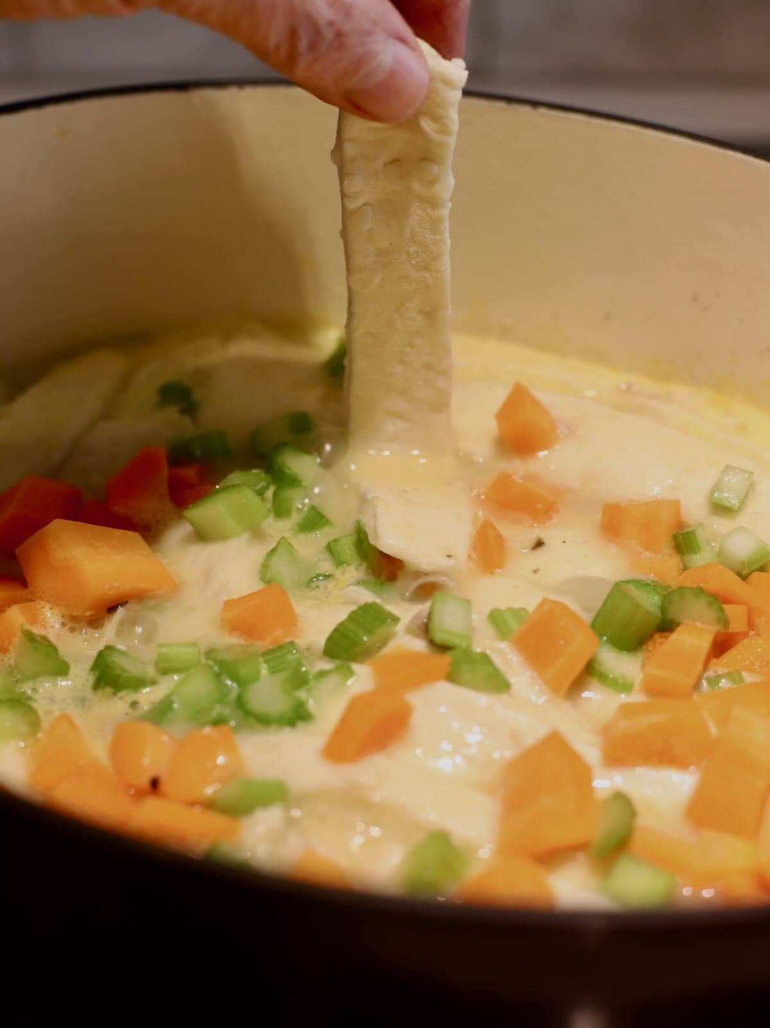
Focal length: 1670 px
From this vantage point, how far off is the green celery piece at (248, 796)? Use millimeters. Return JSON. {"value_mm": 304}
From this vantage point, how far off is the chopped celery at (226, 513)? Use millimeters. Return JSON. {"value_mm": 383}
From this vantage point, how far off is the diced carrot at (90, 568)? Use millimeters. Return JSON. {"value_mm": 360}
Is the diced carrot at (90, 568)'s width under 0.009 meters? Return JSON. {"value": false}
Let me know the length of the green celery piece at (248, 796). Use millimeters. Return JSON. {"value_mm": 15}
